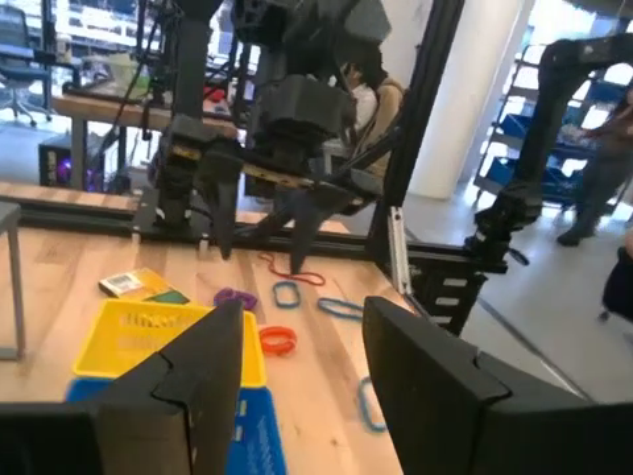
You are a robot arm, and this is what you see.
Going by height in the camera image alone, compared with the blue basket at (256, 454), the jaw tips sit higher.
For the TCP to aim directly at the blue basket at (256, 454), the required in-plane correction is 2.0 centimetres to the left and 21.0 centimetres down.
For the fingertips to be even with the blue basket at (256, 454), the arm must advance 15.4 centimetres.
